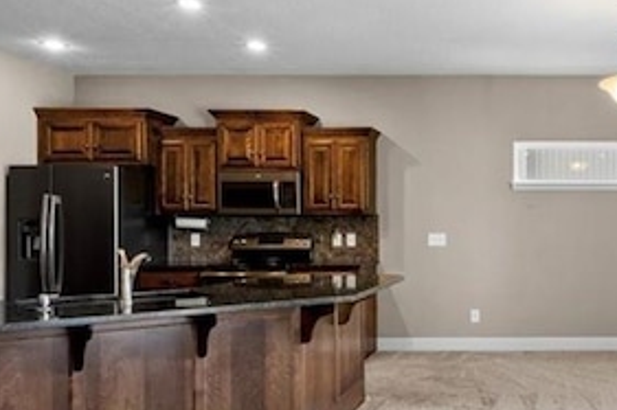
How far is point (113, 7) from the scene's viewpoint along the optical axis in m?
5.87

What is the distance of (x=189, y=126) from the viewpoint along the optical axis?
827cm

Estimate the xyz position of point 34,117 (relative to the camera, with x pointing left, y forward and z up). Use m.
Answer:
(2.44, 7.89, 0.80)

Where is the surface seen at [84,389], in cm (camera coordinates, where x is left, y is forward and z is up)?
(92, 360, -78)

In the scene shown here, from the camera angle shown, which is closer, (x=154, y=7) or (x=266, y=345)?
(x=266, y=345)

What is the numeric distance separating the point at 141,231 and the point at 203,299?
12.3 ft

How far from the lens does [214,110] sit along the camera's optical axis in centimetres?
779

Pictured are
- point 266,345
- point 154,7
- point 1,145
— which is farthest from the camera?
point 1,145

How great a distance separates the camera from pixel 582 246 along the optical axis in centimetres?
756

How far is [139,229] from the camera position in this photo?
7680mm

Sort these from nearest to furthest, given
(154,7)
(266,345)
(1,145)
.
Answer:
(266,345), (154,7), (1,145)

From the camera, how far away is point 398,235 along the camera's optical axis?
7877mm

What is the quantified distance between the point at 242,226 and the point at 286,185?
2.60 feet

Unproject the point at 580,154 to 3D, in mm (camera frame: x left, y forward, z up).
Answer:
(-2687, 7596, 503)

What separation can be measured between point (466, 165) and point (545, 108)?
0.97 meters

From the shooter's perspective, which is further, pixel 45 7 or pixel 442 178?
pixel 442 178

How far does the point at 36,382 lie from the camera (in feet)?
11.5

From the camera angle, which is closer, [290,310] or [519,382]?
[290,310]

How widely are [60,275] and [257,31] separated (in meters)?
2.66

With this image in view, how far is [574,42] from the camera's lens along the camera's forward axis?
245 inches

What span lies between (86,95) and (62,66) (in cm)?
45

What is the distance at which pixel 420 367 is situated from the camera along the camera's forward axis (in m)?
6.90

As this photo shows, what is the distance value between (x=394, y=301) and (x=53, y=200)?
3.42m
